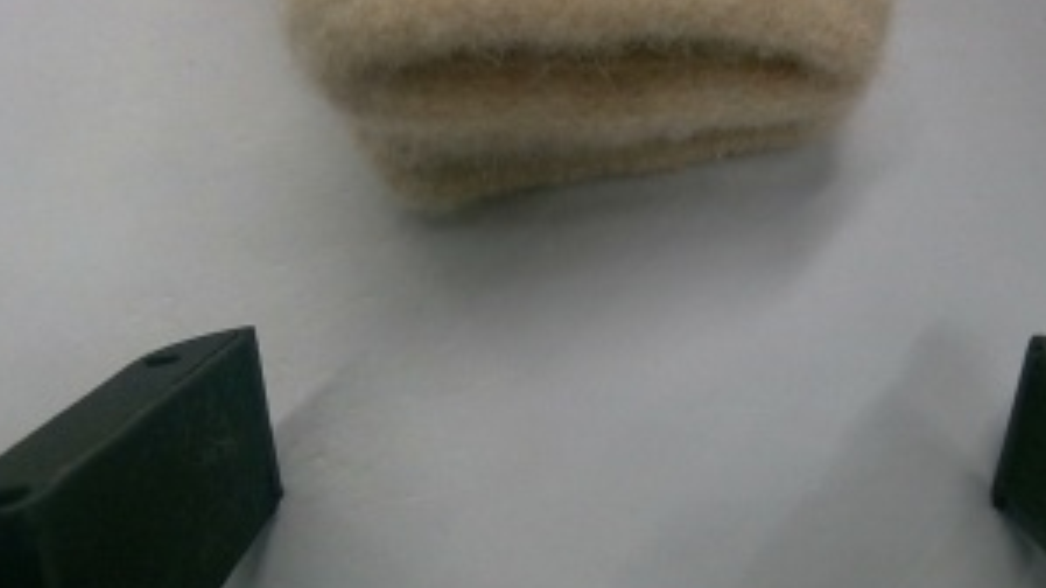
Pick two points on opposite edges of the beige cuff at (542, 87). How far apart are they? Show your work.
Physical size: about 6.9 cm
Endpoints: (323, 87), (862, 87)
Size in the image = 862 - 323 = 539 px
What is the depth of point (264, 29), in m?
0.130
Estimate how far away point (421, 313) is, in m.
0.108
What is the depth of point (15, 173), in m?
0.117
